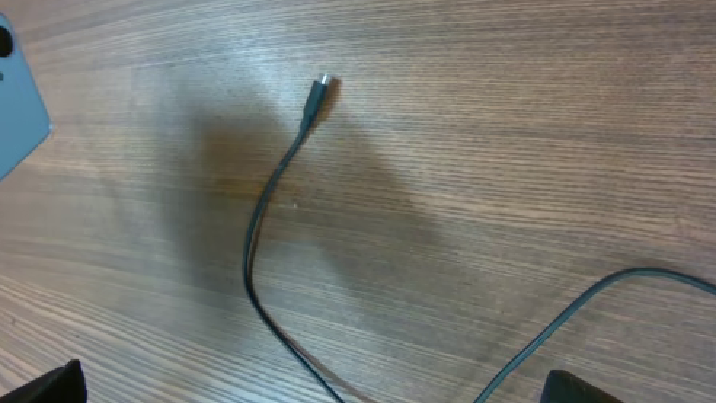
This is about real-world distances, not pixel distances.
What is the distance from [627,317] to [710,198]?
0.231 ft

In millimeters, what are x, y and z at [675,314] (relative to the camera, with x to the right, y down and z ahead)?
(159, 57, 250)

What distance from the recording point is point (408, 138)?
30.7 centimetres

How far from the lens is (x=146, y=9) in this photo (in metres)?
0.40

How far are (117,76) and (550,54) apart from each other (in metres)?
0.36

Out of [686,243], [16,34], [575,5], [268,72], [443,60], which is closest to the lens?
[686,243]

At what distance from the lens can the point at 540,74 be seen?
0.28 m

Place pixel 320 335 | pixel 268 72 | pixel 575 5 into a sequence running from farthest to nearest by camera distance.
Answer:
pixel 268 72 > pixel 320 335 > pixel 575 5

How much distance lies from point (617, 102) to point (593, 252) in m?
0.08

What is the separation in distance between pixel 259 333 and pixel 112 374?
17.0cm

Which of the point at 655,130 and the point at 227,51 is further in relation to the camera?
the point at 227,51

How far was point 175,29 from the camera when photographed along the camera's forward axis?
0.39 m

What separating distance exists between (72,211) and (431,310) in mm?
355

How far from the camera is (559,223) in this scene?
0.27 meters

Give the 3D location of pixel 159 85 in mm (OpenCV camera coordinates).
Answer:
(-171, -100, 393)

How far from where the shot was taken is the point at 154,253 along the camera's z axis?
38.8cm

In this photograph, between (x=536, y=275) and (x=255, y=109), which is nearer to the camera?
(x=536, y=275)

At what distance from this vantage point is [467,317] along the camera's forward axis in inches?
11.32

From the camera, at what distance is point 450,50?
0.983ft

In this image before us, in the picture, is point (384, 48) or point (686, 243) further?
point (384, 48)

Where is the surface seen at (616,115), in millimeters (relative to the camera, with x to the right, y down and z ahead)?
(135, -45, 264)

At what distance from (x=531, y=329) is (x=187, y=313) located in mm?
257

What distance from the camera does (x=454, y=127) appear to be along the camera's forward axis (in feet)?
0.97
